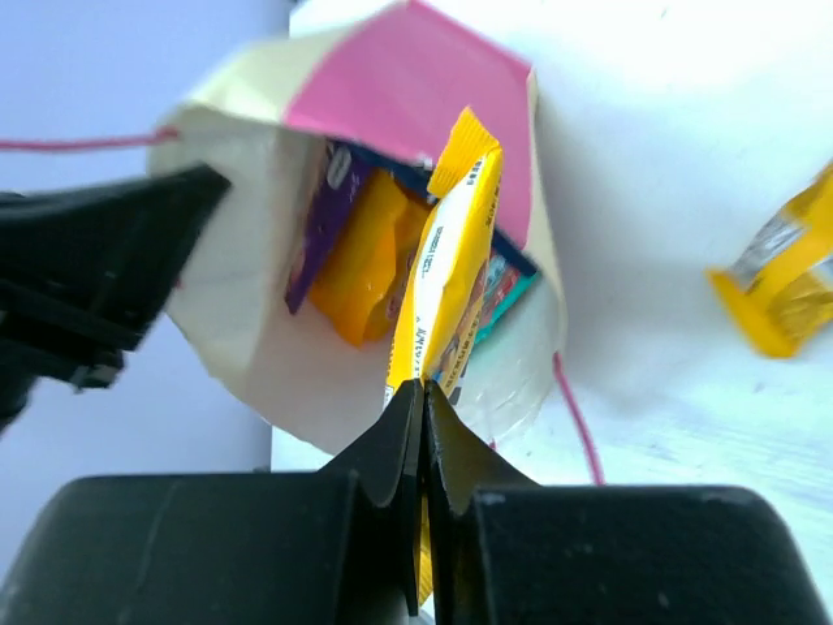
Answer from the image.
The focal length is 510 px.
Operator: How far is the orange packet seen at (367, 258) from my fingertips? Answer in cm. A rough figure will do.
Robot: Roughly 19 cm.
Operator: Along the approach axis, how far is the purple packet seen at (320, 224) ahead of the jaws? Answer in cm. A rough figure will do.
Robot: Roughly 17 cm ahead of the tips.
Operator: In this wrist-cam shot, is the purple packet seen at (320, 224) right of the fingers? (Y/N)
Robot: N
